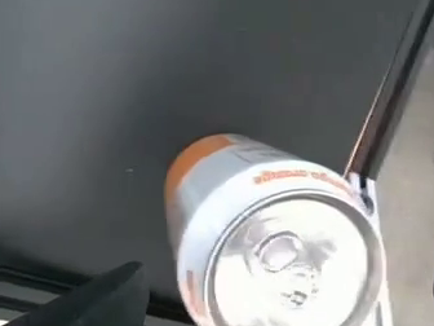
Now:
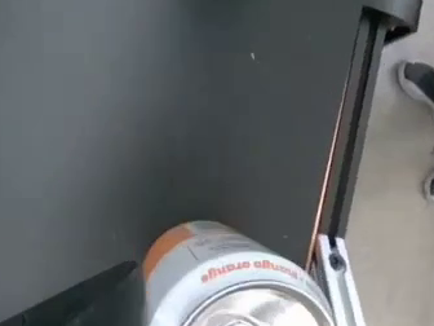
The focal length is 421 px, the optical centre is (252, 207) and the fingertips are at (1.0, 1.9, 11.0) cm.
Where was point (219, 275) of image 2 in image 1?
[274, 179]
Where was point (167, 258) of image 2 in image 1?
[204, 162]
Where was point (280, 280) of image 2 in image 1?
[337, 193]
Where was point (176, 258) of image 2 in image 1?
[217, 161]
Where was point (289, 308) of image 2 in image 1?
[339, 226]
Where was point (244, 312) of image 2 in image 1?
[293, 224]
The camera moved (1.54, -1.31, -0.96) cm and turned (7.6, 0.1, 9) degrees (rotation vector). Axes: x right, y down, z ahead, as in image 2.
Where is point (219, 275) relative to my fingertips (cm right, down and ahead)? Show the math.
Match in image 1: (274, 179)
Lens distortion: small
Corrected for the turn = (274, 179) rotated by (-7.6, -0.1, -9) degrees = (273, 232)
Disparity in x = 273 - 219 = 54 px
Pixels from centre = 273 - 252 = 21 px
Depth = (focal length × move right - pixels from centre × move ahead) / disparity = (421 × 1.54 - 21 × (-0.96)) / 54 = (648.34 - (-20.16)) / 54 = 668.5 / 54 = 12.4 cm
Right of the camera = (x - centre x) × depth / focal length = (219 - 252) × 12.4 / 421 = -1.0 cm
Down from the camera = (y - centre y) × depth / focal length = (275 - 207) × 12.4 / 421 = 2.0 cm
From the fingertips = (right, down, depth) - fingertips = (-1.0, 2.0, 12.4) - (1.0, 1.9, 11.0) = (-2.0, 0.1, 1.4) cm
Between the fingers? maybe
